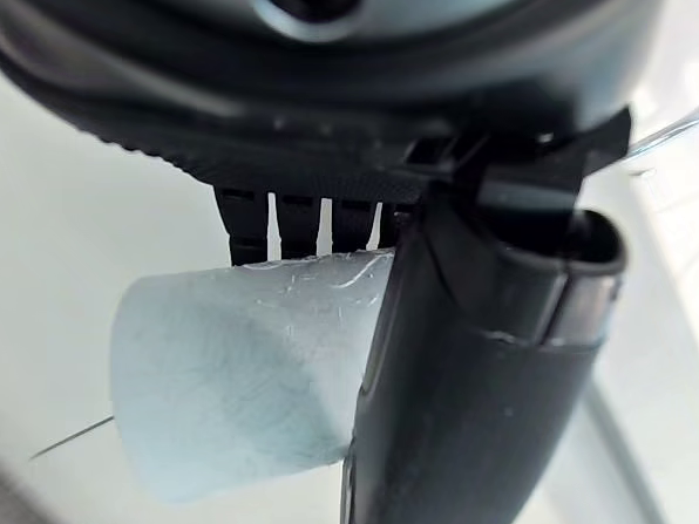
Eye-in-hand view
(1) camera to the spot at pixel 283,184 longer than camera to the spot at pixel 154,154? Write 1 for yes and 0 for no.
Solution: 1
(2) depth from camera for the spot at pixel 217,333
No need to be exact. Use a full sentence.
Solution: From the look of it, the spot at pixel 217,333 is 92 millimeters from the camera.
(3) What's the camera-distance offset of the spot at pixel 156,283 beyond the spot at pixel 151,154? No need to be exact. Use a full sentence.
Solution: Along the optical axis, the spot at pixel 156,283 is offset behind the spot at pixel 151,154 by 33 millimeters.
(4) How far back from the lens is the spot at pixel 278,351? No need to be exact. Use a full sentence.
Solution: From the viewpoint of this photo, the spot at pixel 278,351 is 91 millimeters away.
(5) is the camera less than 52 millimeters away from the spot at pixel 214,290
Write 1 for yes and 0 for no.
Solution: 0
